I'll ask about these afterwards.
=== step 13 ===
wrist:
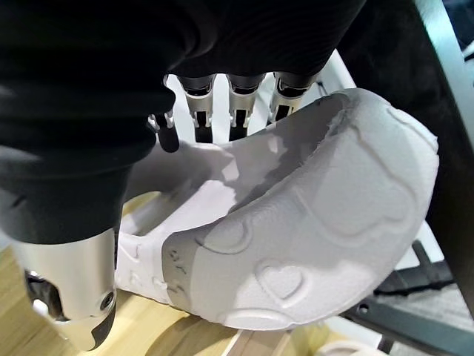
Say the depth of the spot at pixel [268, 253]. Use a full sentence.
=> In camera coordinates, the spot at pixel [268, 253] has a depth of 8.0 centimeters.
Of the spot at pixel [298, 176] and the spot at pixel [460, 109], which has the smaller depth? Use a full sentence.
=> When the spot at pixel [298, 176] and the spot at pixel [460, 109] are compared by distance to the camera, the closer is the spot at pixel [298, 176].
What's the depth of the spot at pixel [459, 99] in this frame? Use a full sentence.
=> In this image, the depth of the spot at pixel [459, 99] is roughly 9.9 centimeters.
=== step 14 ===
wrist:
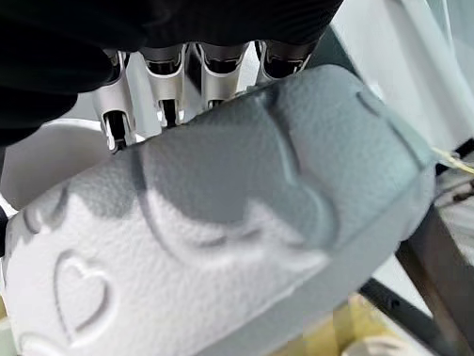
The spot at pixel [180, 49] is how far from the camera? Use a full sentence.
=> The photo places the spot at pixel [180, 49] at a depth of 12.3 centimeters.
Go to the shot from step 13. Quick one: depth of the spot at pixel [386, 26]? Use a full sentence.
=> The z-distance from the camera to the spot at pixel [386, 26] is 10.6 centimeters.
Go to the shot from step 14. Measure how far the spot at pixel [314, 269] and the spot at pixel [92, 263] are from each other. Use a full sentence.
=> The distance of the spot at pixel [314, 269] from the spot at pixel [92, 263] is about 5.6 centimeters.
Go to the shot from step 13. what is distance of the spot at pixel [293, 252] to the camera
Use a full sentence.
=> The range from the camera to the spot at pixel [293, 252] is 7.9 centimeters.
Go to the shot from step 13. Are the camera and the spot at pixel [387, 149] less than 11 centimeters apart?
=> yes
